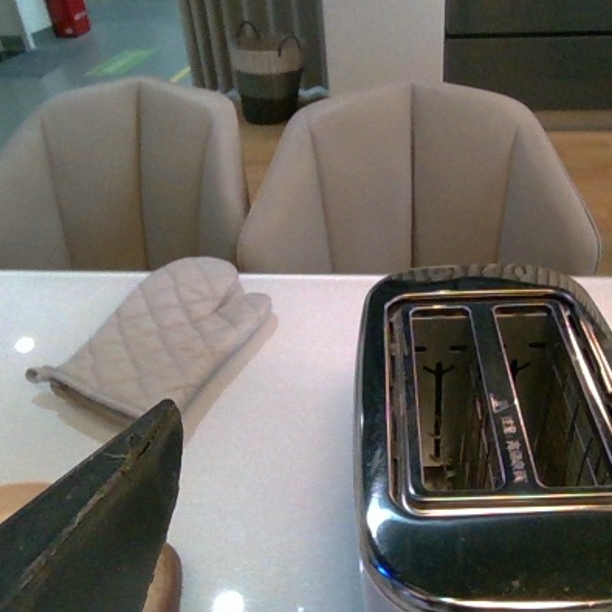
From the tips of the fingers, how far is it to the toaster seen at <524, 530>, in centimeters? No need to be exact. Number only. 18
